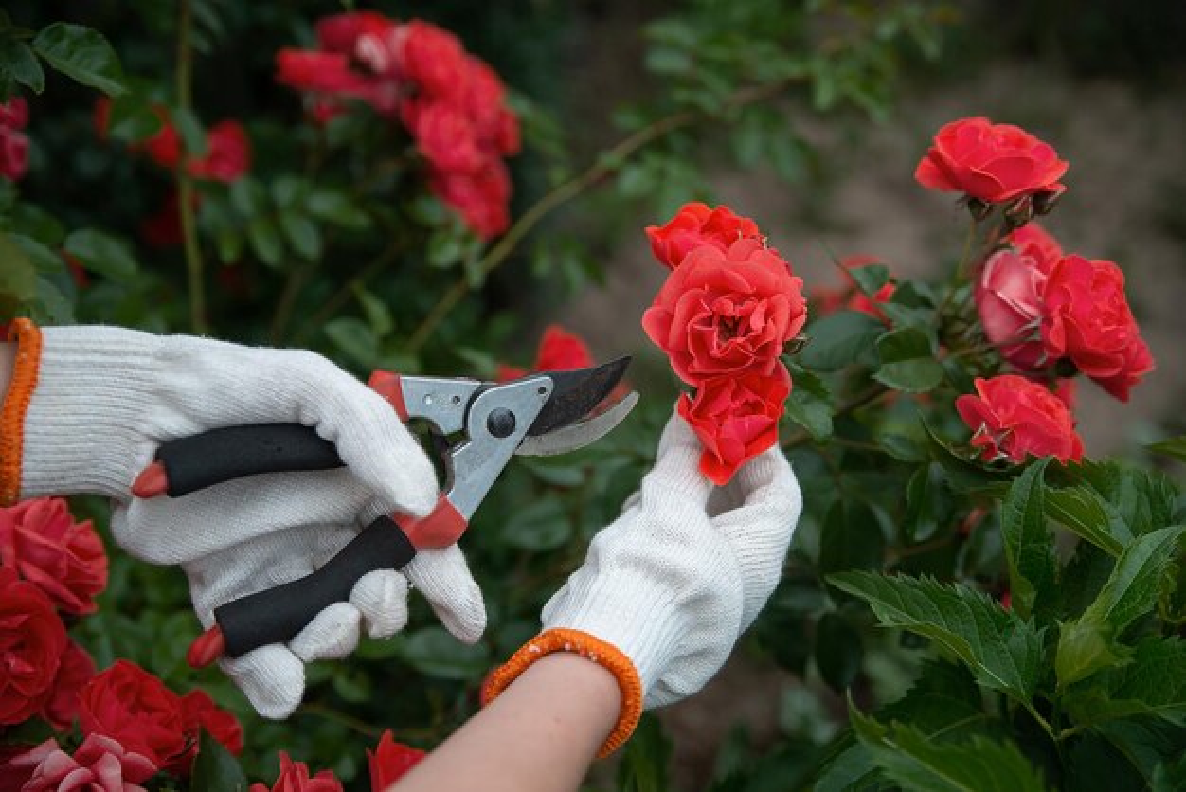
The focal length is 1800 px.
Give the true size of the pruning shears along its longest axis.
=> 8.3 inches
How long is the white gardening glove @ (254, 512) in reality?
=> 8.8 inches
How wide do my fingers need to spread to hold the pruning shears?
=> 2.8 inches
